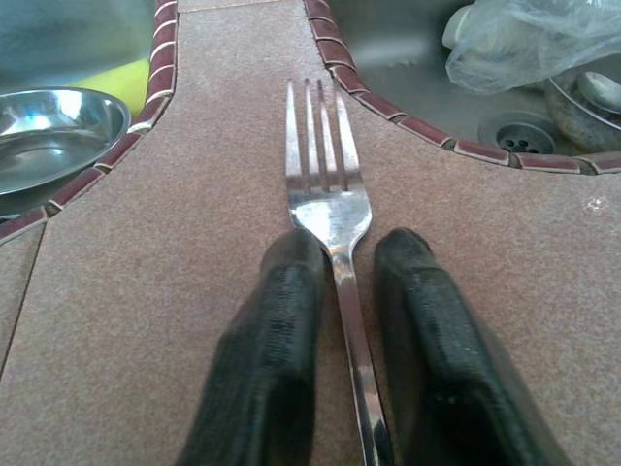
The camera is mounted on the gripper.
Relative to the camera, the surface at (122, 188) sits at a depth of 129 mm.
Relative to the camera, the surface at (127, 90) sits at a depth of 374 mm.
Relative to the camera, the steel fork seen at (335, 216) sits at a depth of 119 mm.
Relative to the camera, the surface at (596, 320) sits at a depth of 95 mm.
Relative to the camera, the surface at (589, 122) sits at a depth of 336 mm.
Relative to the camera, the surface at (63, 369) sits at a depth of 96 mm.
